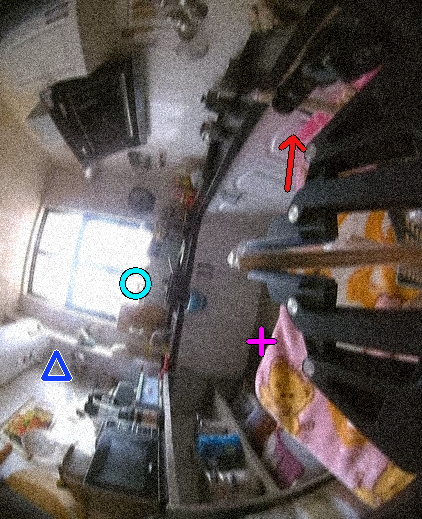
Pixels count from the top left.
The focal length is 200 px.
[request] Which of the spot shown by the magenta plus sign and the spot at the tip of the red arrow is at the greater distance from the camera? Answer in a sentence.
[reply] Comparing the spot at the tip of the red arrow and the spot shown by the magenta plus sign, the more distant object is the spot shown by the magenta plus sign.
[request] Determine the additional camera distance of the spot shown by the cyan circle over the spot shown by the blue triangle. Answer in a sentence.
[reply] Seen from the camera, the spot shown by the cyan circle lies further off than the spot shown by the blue triangle by about 0.84 m.
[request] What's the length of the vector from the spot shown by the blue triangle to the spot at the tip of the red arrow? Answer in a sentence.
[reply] The distance separating the spot shown by the blue triangle and the spot at the tip of the red arrow is roughly 2.20 m.
